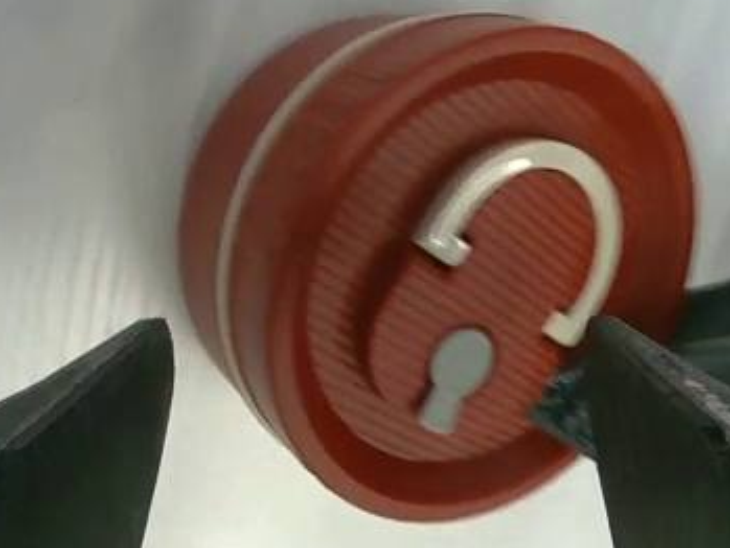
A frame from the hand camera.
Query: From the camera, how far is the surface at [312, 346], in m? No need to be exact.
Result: Maybe 0.17 meters.
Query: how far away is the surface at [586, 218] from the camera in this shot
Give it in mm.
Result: Close to 185 millimeters.
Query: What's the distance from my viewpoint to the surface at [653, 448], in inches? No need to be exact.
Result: Roughly 4 inches from the viewpoint.
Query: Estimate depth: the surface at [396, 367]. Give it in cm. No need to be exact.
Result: Its depth is about 17 centimeters.
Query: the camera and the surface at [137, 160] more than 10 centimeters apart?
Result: yes
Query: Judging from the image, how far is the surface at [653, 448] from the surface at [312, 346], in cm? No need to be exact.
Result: Best guess: 8 centimeters.
